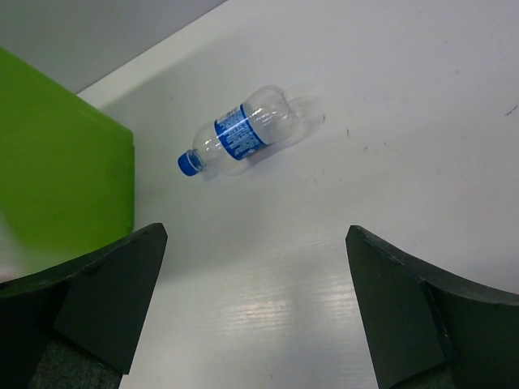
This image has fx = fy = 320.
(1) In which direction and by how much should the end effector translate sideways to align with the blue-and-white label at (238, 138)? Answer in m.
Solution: Left: 0.027 metres
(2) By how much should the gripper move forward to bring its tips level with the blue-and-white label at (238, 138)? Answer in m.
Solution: ~0.197 metres
